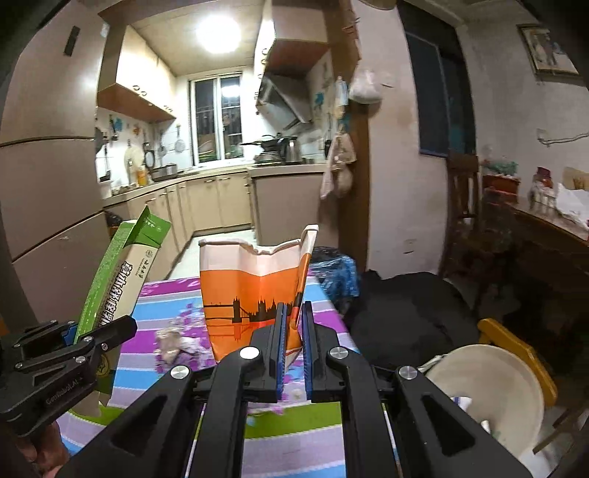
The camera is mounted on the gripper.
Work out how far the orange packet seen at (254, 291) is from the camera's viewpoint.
5.1 in.
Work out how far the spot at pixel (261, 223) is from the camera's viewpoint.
53.7 in.
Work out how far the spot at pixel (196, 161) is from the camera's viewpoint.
113.3 in.
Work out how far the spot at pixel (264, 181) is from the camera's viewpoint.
50.0 in.
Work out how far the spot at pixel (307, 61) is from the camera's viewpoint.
51.3 in.
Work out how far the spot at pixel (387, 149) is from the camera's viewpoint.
41.0 in.
